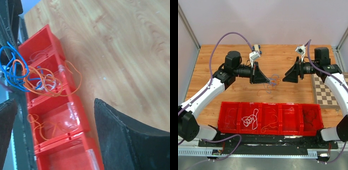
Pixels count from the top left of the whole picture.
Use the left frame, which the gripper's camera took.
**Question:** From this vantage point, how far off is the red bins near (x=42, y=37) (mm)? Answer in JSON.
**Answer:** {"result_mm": 512}

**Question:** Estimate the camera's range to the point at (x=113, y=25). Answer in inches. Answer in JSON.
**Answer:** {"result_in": 18.7}

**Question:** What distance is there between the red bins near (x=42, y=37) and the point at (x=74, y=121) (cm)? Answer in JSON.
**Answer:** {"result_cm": 30.5}

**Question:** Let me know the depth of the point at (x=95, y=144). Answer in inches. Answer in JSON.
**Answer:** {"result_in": 15.0}

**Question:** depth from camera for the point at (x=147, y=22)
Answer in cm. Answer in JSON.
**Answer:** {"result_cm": 43.3}

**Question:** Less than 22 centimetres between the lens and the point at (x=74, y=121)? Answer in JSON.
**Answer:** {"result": false}

